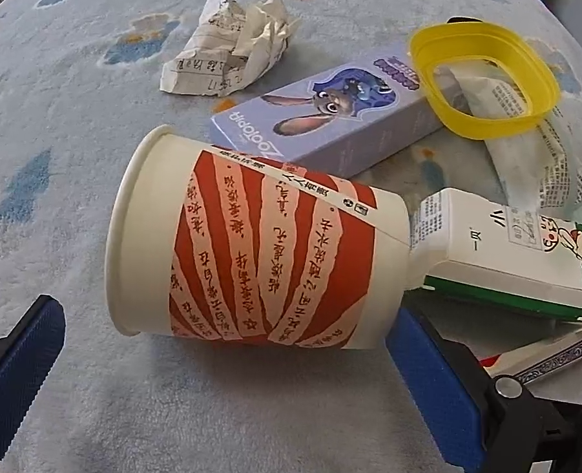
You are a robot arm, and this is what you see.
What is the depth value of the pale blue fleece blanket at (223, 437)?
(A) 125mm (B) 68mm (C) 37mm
A
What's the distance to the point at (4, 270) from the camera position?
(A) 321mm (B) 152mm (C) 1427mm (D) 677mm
B
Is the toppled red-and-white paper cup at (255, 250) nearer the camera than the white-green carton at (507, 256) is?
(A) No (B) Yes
B
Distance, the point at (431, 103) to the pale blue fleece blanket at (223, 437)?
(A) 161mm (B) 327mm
A
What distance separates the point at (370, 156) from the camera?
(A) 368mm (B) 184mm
B
